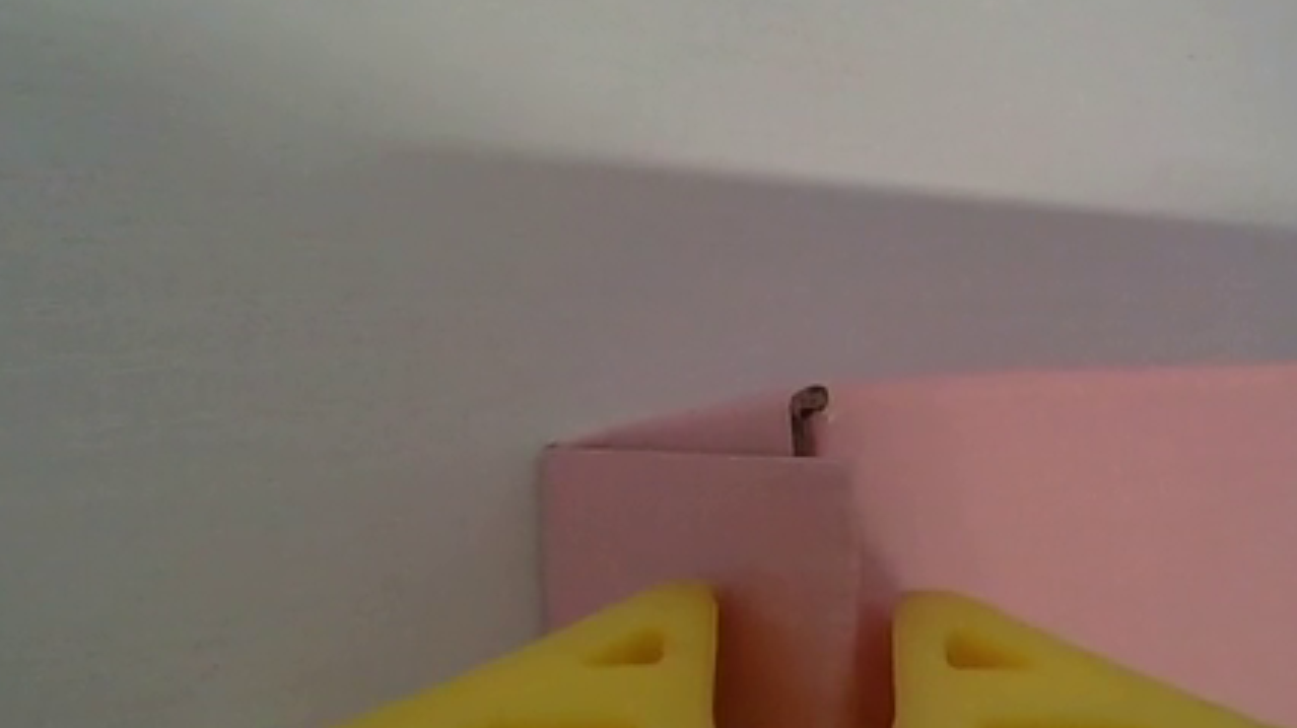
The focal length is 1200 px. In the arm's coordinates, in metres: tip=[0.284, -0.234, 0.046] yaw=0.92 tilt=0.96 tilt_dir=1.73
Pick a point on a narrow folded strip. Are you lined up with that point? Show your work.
Narrow folded strip: pixel (759, 549)
Spot straight below the gripper: (586, 610)
Offset right in the image: about -0.007 m (as if seen from straight overhead; perspective puts the point's pixel right of the landing spot)
Offset up in the image: about 0.009 m
Image right, in the arm's axes = (cos(yaw), sin(yaw)) = (cos(0.92), sin(0.92)) = (0.606, 0.796)
Image up, in the arm's axes = (-sin(yaw), cos(yaw)) = (-0.796, 0.606)
Move = offset right * image right + offset up * image up = -0.007 * (0.606, 0.796) + 0.009 * (-0.796, 0.606) = (-0.011, 0.000) m
New position = tip + move = (0.284, -0.234) + (-0.011, 0.000) = (0.273, -0.234) m
Distance to move = sqrt((-0.011)^2 + 0.000^2) = 0.011 m
Lined up (within 0.02 m)? 0.011 < 0.02, so yes
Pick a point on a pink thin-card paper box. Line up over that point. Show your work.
Pink thin-card paper box: pixel (1213, 613)
Spot straight below the gripper: (586, 610)
Offset right in the image: about 0.051 m
Offset up in the image: about -0.001 m
Image right, in the arm's axes = (cos(yaw), sin(yaw)) = (cos(0.92), sin(0.92)) = (0.606, 0.796)
Image up, in the arm's axes = (-sin(yaw), cos(yaw)) = (-0.796, 0.606)
Move = offset right * image right + offset up * image up = 0.051 * (0.606, 0.796) + (-0.001) * (-0.796, 0.606) = (0.032, 0.040) m
New position = tip + move = (0.284, -0.234) + (0.032, 0.040) = (0.316, -0.194) m
Distance to move = sqrt(0.032^2 + 0.040^2) = 0.051 m
Lined up to begin with (within 0.02 m)? 0.051 >= 0.02, so no
